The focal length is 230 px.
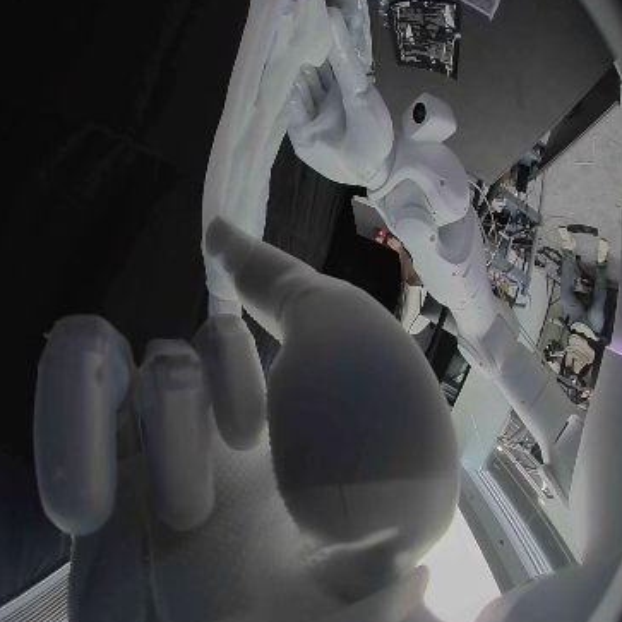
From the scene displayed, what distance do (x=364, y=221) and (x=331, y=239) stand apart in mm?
723

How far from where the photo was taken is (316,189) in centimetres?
170.6

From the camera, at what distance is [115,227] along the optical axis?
0.40 metres

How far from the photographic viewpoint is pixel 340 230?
2764 mm

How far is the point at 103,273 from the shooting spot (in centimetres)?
40.3

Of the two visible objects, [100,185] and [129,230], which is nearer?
[100,185]

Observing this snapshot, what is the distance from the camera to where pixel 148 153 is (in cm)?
41.6

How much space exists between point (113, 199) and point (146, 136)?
0.486ft

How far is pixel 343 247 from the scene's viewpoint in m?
2.76

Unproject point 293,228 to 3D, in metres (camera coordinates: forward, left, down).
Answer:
(1.582, 0.111, -0.464)

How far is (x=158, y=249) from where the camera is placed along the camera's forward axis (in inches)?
21.97

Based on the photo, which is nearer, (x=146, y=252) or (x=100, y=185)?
(x=100, y=185)

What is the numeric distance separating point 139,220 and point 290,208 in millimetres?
1053

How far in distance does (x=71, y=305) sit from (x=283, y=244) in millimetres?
1274

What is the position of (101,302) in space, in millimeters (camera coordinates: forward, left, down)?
(419, 519, -21)

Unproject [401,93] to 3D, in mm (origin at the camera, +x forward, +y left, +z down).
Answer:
(459, -242, -420)

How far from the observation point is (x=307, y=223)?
1.81 m

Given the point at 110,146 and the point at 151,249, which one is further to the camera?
the point at 151,249

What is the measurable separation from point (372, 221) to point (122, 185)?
190.0 centimetres

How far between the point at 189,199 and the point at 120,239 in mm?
245

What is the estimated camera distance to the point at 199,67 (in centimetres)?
44.4
